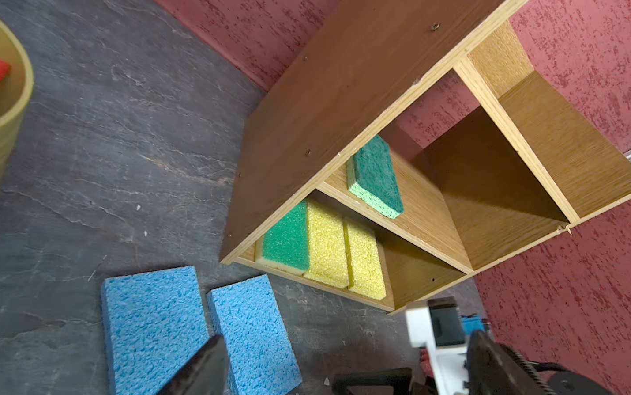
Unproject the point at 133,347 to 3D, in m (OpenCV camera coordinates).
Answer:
(-0.145, 0.112, 0.267)

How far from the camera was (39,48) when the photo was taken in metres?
0.359

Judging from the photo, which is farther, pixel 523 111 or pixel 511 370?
pixel 523 111

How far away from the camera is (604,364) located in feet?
2.079

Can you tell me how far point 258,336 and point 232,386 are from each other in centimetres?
5.0

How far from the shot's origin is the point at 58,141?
12.79 inches

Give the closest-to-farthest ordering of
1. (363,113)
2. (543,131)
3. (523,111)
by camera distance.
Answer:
1. (363,113)
2. (543,131)
3. (523,111)

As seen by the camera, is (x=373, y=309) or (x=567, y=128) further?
(x=373, y=309)

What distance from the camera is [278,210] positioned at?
310 mm

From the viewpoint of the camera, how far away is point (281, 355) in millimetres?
354

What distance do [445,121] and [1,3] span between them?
0.739 m

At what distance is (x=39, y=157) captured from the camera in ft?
1.005

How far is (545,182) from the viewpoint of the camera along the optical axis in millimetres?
288

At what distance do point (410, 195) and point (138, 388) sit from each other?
1.126 ft

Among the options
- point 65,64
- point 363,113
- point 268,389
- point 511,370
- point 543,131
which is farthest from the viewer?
point 543,131

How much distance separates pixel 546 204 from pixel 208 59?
1.945ft

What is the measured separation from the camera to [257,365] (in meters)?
0.331

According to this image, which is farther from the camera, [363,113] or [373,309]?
[373,309]

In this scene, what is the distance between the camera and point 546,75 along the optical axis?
0.594m

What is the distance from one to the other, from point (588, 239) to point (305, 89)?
87.3 cm

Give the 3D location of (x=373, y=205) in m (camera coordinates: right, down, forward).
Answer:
(0.064, 0.007, 0.320)

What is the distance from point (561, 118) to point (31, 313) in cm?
62.3

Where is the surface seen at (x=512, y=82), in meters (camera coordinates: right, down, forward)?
(0.346, -0.188, 0.479)
